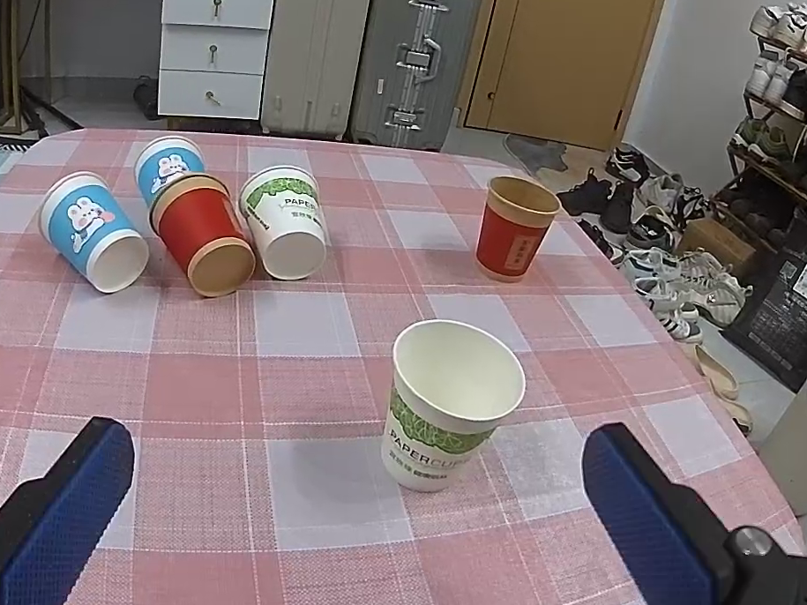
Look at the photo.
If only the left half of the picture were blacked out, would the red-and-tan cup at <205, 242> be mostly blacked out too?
yes
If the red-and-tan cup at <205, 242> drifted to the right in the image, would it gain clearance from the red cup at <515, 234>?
no
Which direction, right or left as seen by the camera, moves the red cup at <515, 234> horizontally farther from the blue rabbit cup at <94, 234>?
right
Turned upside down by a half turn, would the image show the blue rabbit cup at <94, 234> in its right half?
yes
